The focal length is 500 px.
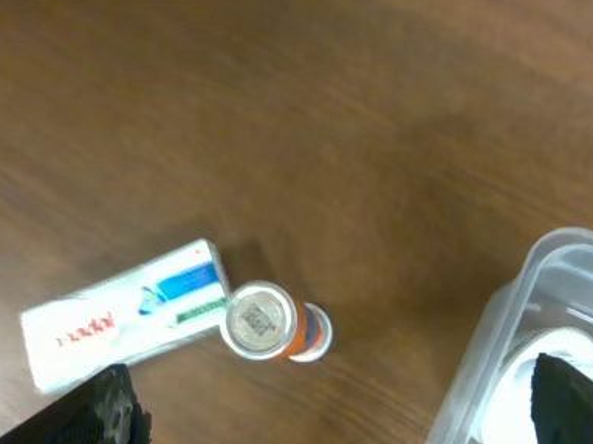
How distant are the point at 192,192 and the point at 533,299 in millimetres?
227

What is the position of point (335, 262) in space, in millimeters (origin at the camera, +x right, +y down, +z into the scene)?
(25, 25, 320)

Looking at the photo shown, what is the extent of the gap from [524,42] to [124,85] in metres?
0.287

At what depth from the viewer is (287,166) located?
339 millimetres

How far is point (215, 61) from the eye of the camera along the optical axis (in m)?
0.366

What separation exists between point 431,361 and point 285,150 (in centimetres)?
16.4

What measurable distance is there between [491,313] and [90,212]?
270 millimetres

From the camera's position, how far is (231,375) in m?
0.312

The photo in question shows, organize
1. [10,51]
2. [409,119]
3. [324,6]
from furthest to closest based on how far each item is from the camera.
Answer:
1. [10,51]
2. [324,6]
3. [409,119]

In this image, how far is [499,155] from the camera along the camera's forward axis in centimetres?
32.3

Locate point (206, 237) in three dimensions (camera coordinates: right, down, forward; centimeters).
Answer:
(-5.9, 1.0, 33.5)

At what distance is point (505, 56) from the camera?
1.111 ft

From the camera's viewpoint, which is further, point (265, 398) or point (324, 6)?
point (324, 6)

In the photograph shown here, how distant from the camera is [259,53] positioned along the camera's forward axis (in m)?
0.363

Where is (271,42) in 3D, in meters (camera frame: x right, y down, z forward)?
(-0.018, -0.131, 0.364)

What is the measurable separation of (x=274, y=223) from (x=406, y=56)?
0.492ft

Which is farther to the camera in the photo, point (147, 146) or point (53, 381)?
point (147, 146)

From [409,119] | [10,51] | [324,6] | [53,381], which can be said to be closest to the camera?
[53,381]

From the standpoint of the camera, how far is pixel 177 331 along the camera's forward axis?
295 mm

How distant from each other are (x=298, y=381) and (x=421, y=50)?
23.8cm

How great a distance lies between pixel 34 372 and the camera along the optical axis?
0.301 metres

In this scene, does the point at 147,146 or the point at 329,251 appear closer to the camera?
the point at 329,251

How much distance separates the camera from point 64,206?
35.3 centimetres
